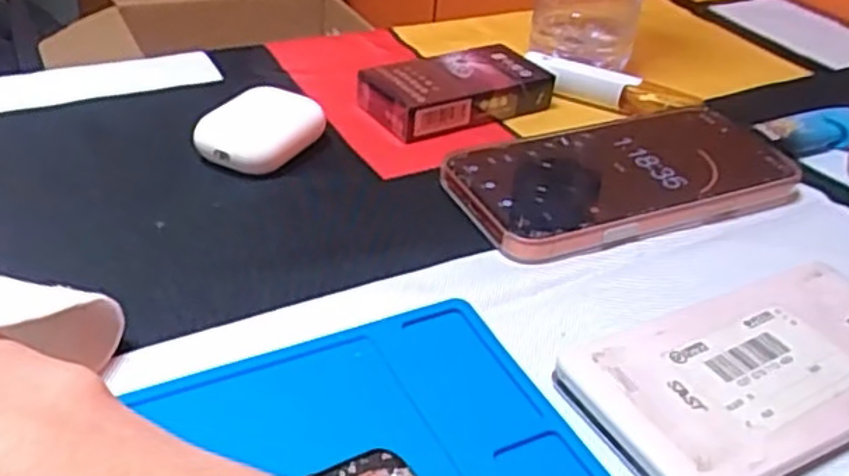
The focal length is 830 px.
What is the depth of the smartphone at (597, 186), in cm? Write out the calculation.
Edge pixels: (467, 215), (781, 152)
Real size across the view ≈ 15.3 cm
Size in the image = √((781 − 467)² + (215 − 152)²) = 320 px
Distance from the camera = focal length × real size / size in the image = 830 × 15.3 / 320 = 39.7 cm
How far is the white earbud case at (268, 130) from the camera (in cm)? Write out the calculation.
Edge pixels: (208, 161), (311, 98)
Real size across the view ≈ 5.8 cm
Size in the image = √((311 − 208)² + (161 − 98)²) = 121 px
Distance from the camera = focal length × real size / size in the image = 830 × 5.8 / 121 = 39.8 cm
